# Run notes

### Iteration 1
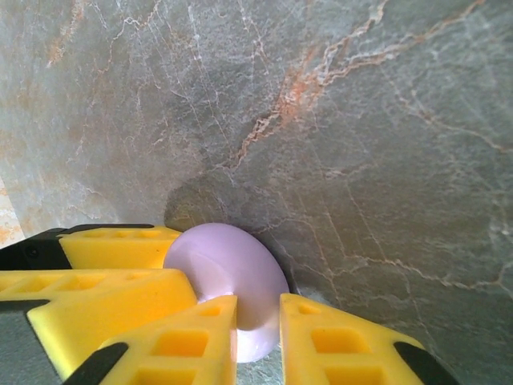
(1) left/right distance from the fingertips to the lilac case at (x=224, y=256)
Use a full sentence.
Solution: The TCP must translate sideways to align with the lilac case at (x=224, y=256), by 1.1 cm to the left.
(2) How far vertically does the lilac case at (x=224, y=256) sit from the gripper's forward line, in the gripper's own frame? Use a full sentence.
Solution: In the eye-in-hand camera, the up/down gap between the gripper's aim and the lilac case at (x=224, y=256) is 1.2 cm up.

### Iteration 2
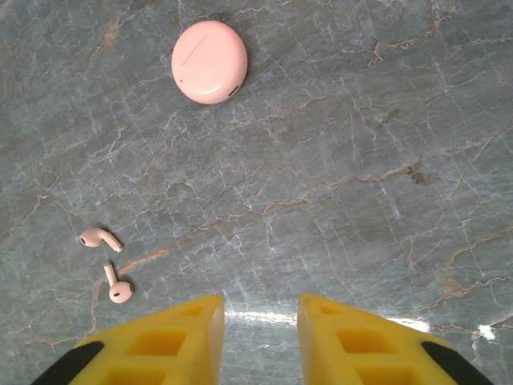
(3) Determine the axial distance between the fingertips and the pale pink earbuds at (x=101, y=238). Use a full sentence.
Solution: In the pointing direction, the distance still to close between the jaws and the pale pink earbuds at (x=101, y=238) is 13.5 cm.
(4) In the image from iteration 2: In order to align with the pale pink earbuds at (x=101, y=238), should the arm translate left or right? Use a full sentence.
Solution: To bring the tool in line with the pale pink earbuds at (x=101, y=238), nudge it left.

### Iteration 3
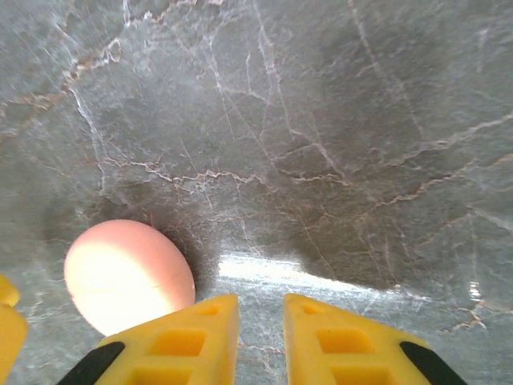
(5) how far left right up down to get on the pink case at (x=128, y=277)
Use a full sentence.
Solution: Along its own axes, the gripper should go toward the pink case at (x=128, y=277) by 4.3 cm to the left and 0.3 cm up.
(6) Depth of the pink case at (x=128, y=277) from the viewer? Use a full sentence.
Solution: In camera coordinates, the pink case at (x=128, y=277) has a depth of 10.0 cm.
